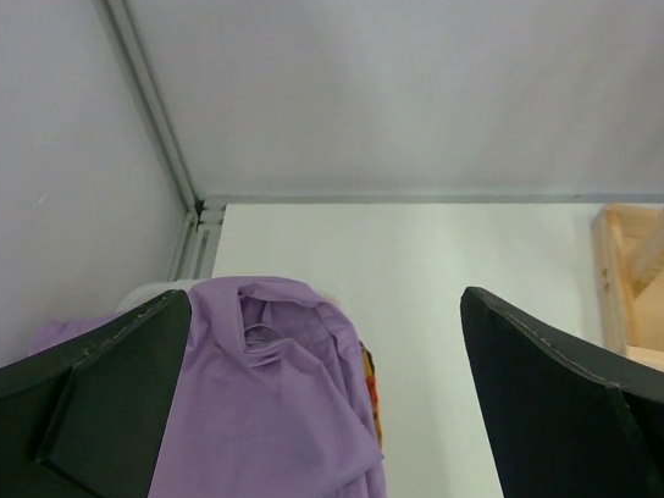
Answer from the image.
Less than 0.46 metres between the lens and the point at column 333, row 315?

yes

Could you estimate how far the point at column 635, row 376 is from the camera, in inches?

3.2 inches

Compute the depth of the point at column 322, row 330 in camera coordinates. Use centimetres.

36.5 centimetres

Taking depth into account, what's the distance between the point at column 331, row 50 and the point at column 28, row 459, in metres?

0.577 metres

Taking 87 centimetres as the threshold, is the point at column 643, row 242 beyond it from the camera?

no

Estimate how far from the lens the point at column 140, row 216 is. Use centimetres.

62.9 centimetres

